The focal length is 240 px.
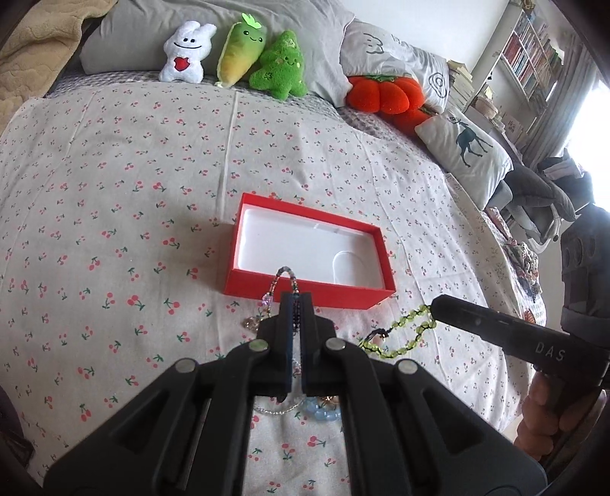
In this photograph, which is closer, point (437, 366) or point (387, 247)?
point (437, 366)

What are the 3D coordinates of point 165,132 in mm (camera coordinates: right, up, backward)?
(-206, 171, -303)

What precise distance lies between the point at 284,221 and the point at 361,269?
0.344 feet

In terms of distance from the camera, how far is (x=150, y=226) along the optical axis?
0.226m

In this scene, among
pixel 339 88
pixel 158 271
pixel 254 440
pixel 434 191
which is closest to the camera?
pixel 254 440

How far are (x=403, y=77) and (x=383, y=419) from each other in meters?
1.045

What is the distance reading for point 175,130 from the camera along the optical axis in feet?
1.022

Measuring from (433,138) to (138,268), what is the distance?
92.8 cm

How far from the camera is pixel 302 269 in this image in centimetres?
23.7

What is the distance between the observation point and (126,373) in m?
0.135

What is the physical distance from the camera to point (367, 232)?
0.294m

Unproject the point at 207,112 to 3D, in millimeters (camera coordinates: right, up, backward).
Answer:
(-152, 223, -346)

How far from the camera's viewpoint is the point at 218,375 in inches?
2.59

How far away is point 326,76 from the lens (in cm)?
61.7

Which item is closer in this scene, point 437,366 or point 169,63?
point 437,366

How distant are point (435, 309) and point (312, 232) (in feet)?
0.529

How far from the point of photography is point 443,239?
1.478 feet

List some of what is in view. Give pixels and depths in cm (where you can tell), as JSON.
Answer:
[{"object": "bed", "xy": [114, 183], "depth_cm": 23.0}, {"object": "dark bead bracelet", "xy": [284, 280]}, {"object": "green bead string", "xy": [403, 322]}, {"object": "clear bead chain", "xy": [274, 410]}, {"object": "red box", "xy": [343, 297], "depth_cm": 23.7}]
